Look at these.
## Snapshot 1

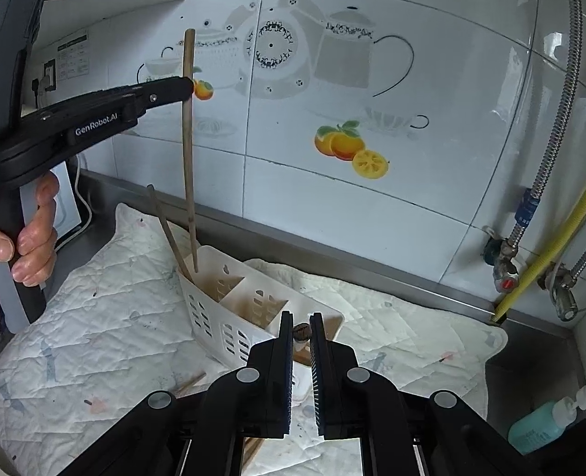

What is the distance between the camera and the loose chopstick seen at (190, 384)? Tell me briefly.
Its depth is about 32.8 centimeters.
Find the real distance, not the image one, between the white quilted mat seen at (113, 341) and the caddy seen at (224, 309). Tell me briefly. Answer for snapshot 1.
About 23.7 centimeters.
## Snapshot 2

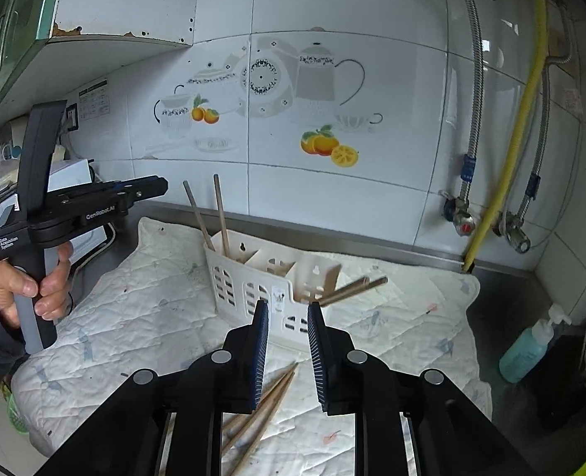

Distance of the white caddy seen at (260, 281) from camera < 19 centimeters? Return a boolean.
False
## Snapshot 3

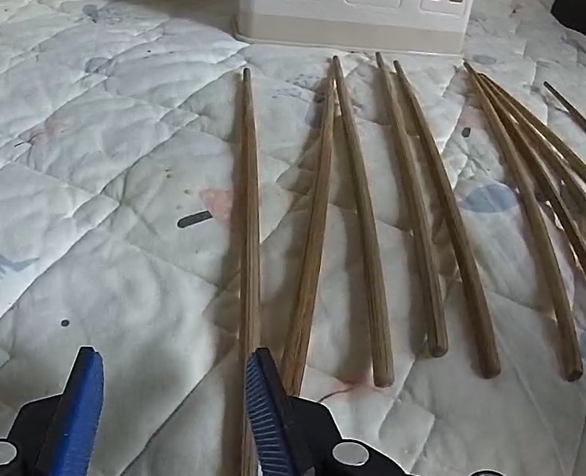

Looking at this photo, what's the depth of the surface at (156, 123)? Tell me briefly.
It's 24.2 centimeters away.
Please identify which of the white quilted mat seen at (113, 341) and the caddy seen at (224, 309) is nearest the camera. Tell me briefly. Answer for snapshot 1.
The caddy sits closer.
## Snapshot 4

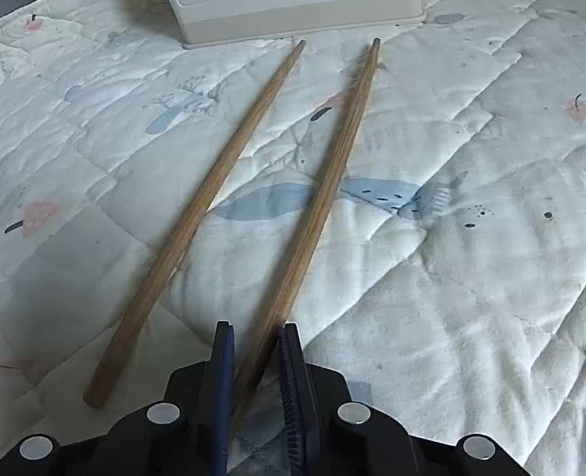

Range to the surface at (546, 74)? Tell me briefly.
That's 18.8 centimeters.
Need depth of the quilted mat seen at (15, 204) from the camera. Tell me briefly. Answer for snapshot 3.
It's about 18.7 centimeters away.
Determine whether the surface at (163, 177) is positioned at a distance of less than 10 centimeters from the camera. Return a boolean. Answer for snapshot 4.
False
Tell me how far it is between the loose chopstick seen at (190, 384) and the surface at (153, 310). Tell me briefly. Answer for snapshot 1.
About 15.0 centimeters apart.
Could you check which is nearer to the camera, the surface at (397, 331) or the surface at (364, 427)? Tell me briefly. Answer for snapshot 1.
the surface at (364, 427)
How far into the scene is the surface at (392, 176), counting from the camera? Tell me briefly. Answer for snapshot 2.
Looks like 40.3 centimeters.
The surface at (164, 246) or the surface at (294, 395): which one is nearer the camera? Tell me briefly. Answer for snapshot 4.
The surface at (294, 395) is nearer the lens.
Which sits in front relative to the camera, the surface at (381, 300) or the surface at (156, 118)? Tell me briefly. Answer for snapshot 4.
The surface at (381, 300) is nearer.
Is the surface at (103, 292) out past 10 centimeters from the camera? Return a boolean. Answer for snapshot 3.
True
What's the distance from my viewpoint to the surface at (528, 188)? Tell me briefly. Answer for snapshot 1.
Roughly 26.6 centimeters from the viewpoint.
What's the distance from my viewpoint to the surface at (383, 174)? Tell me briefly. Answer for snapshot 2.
40.6 centimeters, roughly.
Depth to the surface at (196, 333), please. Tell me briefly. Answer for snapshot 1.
The surface at (196, 333) sits about 37.9 centimeters away.
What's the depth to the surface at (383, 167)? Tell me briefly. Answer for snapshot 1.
It's about 33.8 centimeters away.
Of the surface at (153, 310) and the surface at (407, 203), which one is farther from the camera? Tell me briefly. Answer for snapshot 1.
The surface at (153, 310) is the more distant one.
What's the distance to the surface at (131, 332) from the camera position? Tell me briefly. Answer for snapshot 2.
It's 35.7 centimeters away.
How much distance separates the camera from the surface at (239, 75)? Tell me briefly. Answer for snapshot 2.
That's 38.1 centimeters.
